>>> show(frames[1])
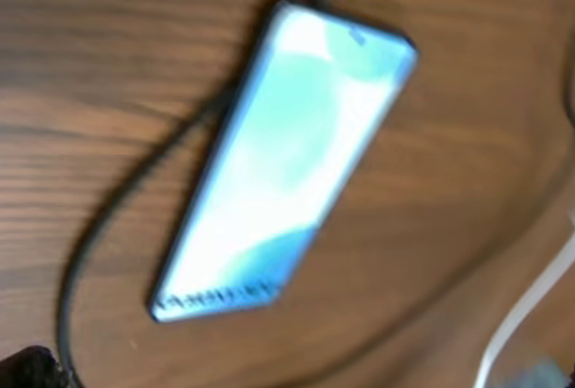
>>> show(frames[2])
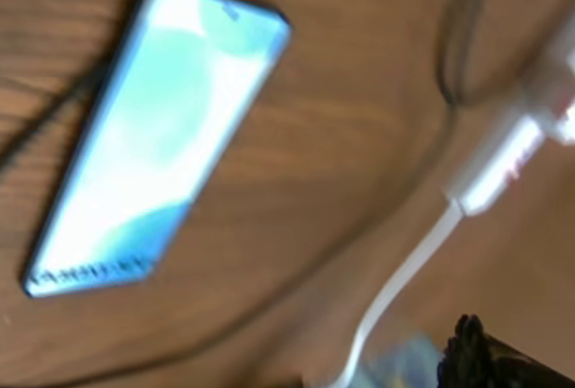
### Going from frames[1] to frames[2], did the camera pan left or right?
right

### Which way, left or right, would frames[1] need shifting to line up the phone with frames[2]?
left

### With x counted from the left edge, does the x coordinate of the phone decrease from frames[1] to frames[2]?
yes

